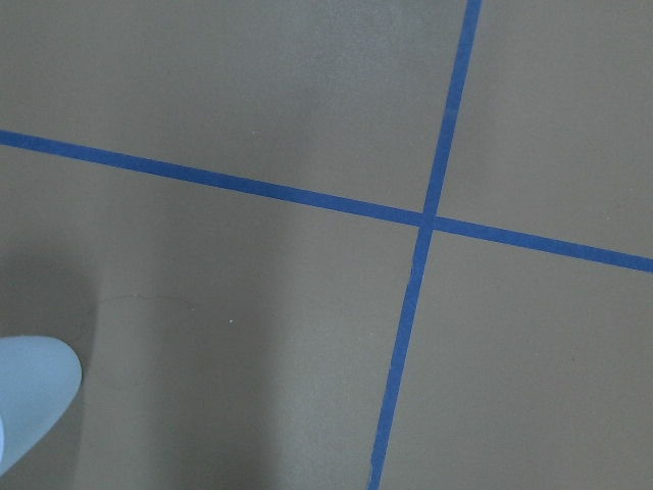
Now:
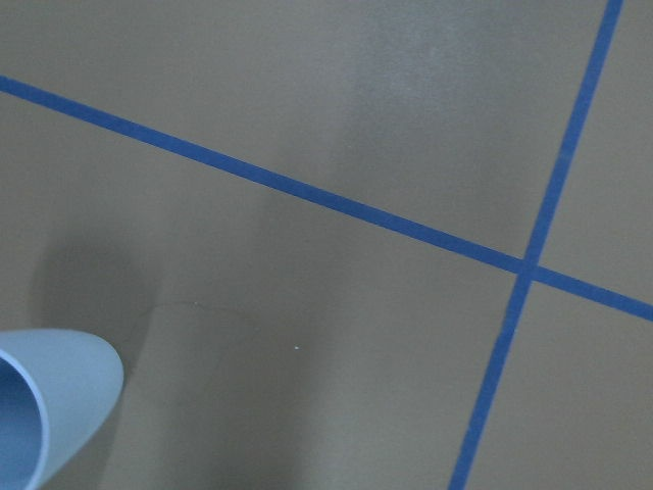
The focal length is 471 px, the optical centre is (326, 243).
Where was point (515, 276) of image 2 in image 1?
[417, 228]
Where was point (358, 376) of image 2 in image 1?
[291, 337]
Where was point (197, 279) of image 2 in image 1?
[132, 273]
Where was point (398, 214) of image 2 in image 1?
[305, 189]
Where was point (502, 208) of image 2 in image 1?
[398, 170]
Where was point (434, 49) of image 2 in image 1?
[316, 31]
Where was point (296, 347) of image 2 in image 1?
[232, 320]
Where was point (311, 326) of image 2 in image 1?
[242, 299]
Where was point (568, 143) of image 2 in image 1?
[450, 101]
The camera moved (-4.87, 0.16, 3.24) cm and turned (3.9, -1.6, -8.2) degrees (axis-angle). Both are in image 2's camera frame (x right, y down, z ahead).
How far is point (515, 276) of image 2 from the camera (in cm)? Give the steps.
In image 1: (417, 228)
Lens distortion: small
Without the rotation = (417, 228) rotated by (-3.9, 1.6, 8.2) degrees = (430, 274)
Parallax in x = 430 - 515 = -85 px
Pixels from centre = 430 - 326 = 104 px
Depth = (focal length * move right - pixels from centre * move ahead) / parallax = (471 * (-4.87) - 104 * 3.24) / (-85) = (-2293.77 - 336.96) / (-85) = -2630.73 / (-85) = 30.9 cm
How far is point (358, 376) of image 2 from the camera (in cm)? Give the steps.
In image 1: (291, 337)
Lens distortion: small
Without the rotation = (291, 337) rotated by (-3.9, 1.6, 8.2) degrees = (288, 365)
Parallax in x = 288 - 358 = -70 px
Pixels from centre = 288 - 326 = -38 px
Depth = (focal length * move right - pixels from centre * move ahead) / parallax = (471 * (-4.87) - (-38) * 3.24) / (-70) = (-2293.77 - (-123.12)) / (-70) = -2170.65 / (-70) = 31.0 cm
